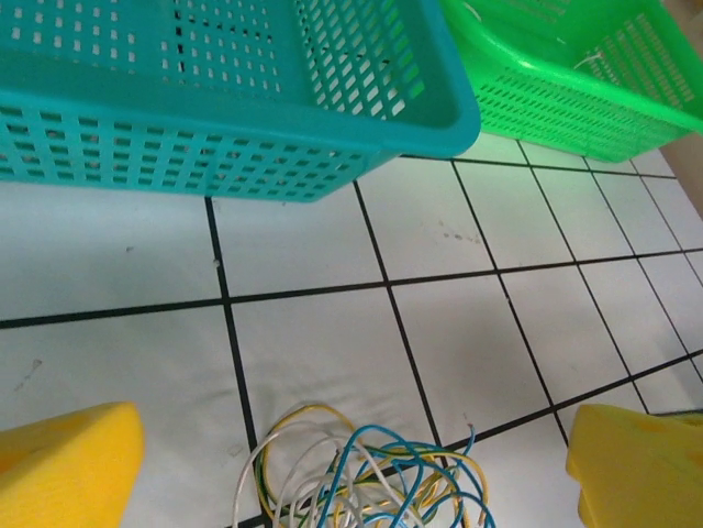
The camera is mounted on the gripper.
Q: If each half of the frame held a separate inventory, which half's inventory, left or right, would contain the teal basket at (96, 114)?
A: left
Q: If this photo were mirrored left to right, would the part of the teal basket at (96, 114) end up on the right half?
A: yes
